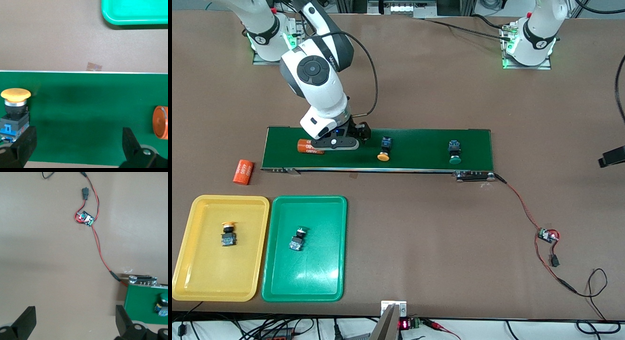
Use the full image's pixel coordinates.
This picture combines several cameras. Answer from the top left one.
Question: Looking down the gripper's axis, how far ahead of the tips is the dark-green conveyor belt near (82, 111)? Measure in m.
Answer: 0.06 m from the fingertips.

